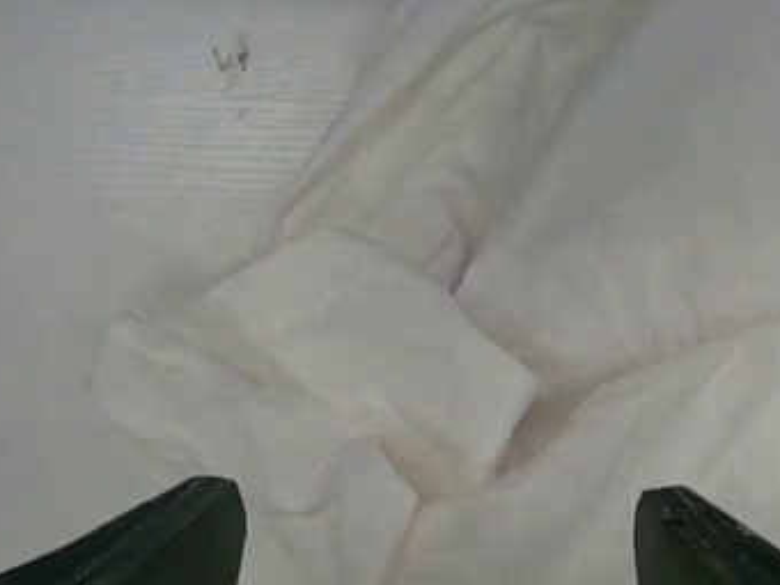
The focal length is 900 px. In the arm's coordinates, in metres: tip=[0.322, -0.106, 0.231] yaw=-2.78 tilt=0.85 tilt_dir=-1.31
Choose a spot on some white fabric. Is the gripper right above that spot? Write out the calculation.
White fabric: pixel (744, 170)
Spot straight below the gripper: (399, 426)
Offset right in the image ≈ 0.133 m
Offset up in the image ≈ 0.098 m
Image right, in the arm's axes = (cos(yaw), sin(yaw)) = (cos(-2.78), sin(-2.78)) = (-0.935, -0.354)
Image up, in the arm's axes = (-sin(yaw), cos(yaw)) = (0.354, -0.935)
Move = offset right × image right + offset up × image up = 0.133 × (-0.935, -0.354) + 0.098 × (0.354, -0.935) = (-0.090, -0.139) m
Goal = tip + move = (0.322, -0.106) + (-0.090, -0.139) = (0.232, -0.245) m
Distance to move = √((-0.090)² + (-0.139)²) = 0.166 m
Lined up (within 0.02 m)? 0.166 ≥ 0.02, so no
